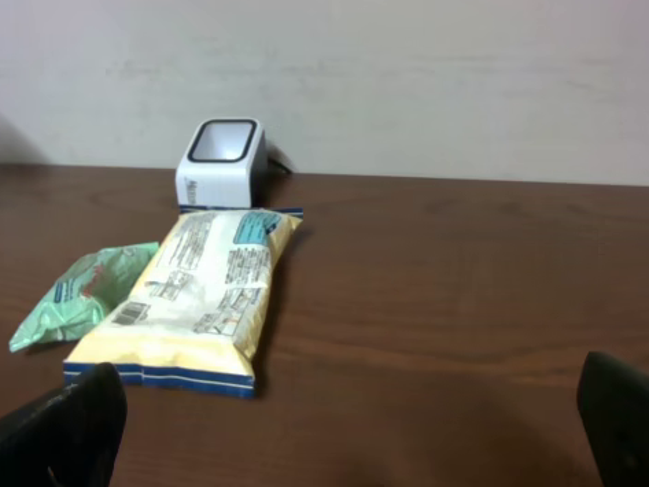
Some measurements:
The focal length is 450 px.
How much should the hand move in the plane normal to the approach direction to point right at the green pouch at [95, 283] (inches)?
Left by 7.8 inches, down by 4.2 inches.
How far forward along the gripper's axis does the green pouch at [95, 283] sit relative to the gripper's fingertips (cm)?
23.1 centimeters.
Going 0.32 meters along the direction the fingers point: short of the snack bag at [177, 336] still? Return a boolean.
False
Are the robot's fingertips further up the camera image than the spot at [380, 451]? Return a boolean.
True.
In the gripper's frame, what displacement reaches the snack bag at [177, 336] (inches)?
Left by 4.4 inches, down by 4.4 inches, forward by 6.7 inches.
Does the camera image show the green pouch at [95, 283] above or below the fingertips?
Above.
